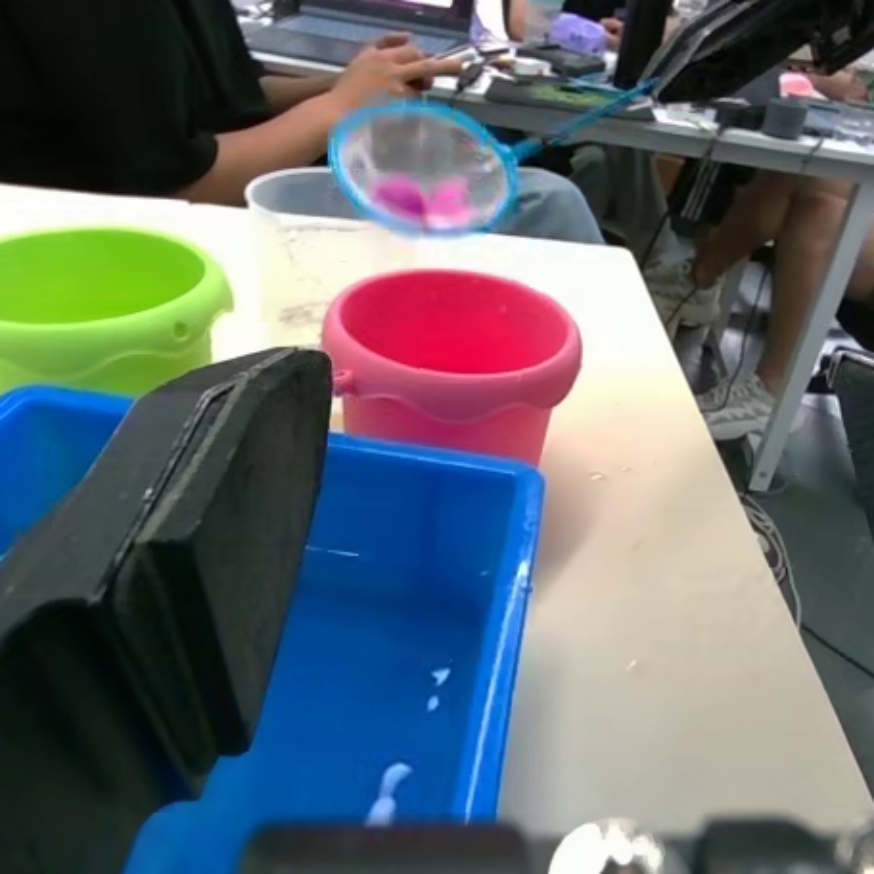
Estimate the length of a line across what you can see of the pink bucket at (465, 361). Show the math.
Real span ≈ 10.6 cm
Opposite edges: (323, 338), (574, 379)
Span in the image = √((574 − 323)² + (379 − 338)²) = 254 px
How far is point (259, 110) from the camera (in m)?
0.974
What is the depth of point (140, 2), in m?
0.815
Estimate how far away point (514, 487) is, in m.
0.263
